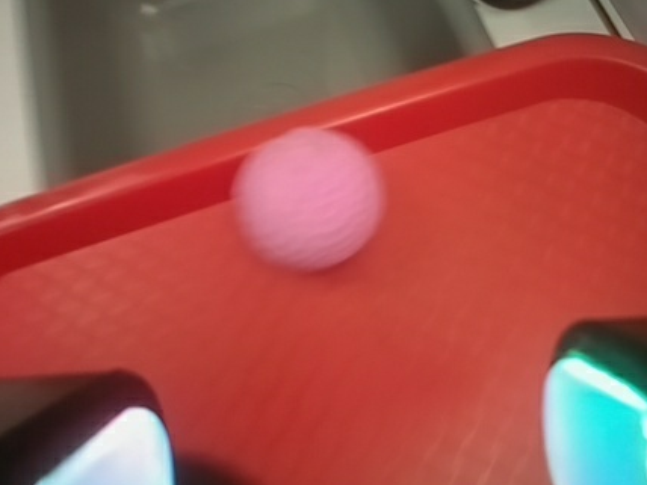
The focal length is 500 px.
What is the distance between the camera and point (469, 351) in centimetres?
14.2

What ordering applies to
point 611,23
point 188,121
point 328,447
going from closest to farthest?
point 328,447
point 611,23
point 188,121

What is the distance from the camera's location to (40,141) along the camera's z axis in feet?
0.609

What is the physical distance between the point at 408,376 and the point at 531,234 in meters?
0.058

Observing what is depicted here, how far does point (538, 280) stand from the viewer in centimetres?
14.6

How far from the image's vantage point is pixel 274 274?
154 millimetres

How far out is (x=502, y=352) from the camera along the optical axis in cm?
14.1

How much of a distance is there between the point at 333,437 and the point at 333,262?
4.9cm

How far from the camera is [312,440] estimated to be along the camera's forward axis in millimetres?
139

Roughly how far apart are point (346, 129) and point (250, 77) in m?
0.099

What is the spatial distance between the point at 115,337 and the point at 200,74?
0.450ft

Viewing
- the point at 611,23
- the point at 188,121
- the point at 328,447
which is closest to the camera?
the point at 328,447

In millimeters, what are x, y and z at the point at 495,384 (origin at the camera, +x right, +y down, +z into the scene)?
(48, 40, 139)

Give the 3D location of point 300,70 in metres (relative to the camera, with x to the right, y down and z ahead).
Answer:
(-0.011, -0.081, 0.232)

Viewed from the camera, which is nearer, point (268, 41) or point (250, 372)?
point (250, 372)

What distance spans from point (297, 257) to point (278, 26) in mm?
151

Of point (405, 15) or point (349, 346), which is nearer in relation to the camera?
point (349, 346)

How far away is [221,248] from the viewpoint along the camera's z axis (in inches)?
6.22

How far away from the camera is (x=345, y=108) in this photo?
15.7 centimetres

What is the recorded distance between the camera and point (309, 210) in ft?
0.430

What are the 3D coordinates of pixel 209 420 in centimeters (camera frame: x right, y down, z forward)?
(-3.2, 5.0, 14.4)
